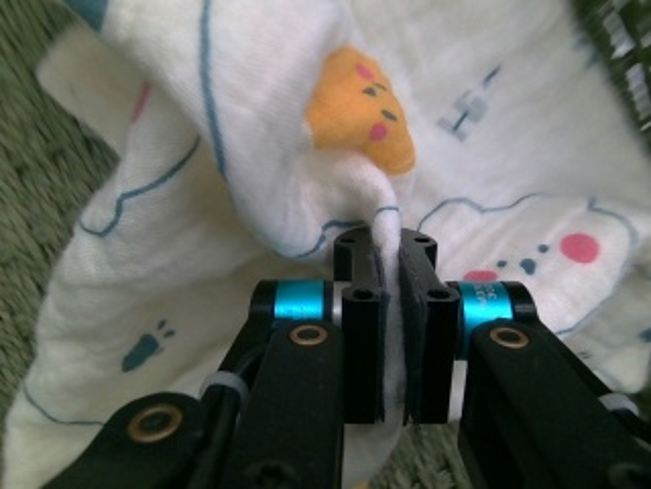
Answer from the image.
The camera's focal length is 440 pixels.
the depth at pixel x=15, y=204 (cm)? 12.7 cm
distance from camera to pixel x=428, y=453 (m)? 0.148 m
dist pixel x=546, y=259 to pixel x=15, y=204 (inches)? 6.0 in
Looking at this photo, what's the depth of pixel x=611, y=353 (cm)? 15.1 cm
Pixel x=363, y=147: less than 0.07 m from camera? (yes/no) no
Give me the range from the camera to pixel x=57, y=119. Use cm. 12.7 cm
